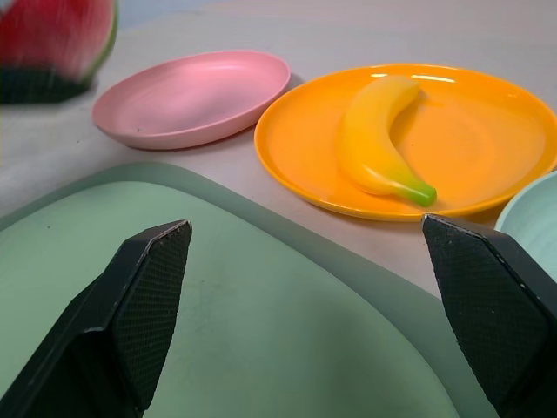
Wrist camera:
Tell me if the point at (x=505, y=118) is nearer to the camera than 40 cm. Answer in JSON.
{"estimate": true}
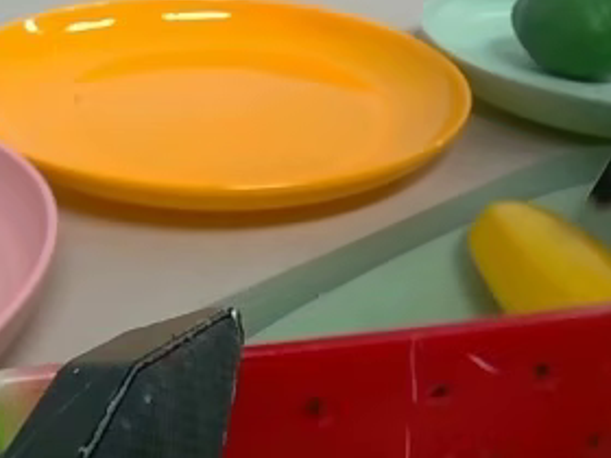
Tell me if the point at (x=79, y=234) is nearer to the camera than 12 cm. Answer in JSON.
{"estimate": false}
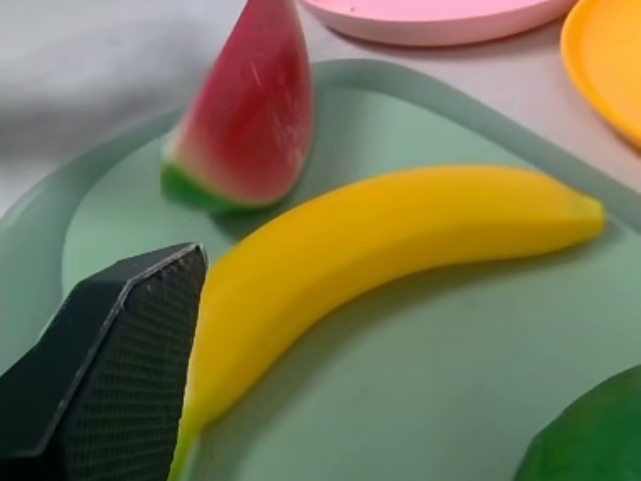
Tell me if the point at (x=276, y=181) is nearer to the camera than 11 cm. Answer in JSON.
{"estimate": false}
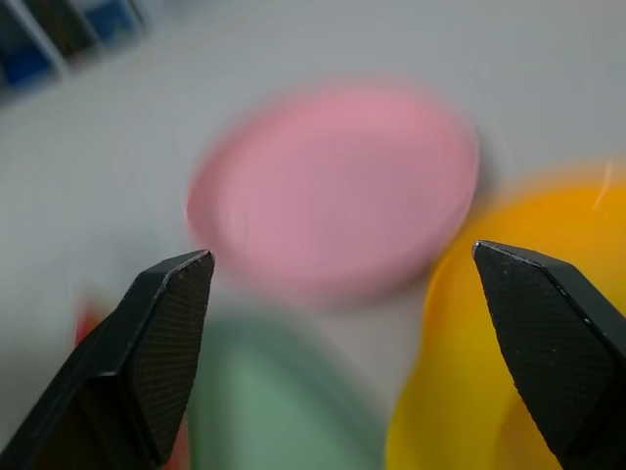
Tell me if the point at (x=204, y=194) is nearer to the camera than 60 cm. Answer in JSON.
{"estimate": true}
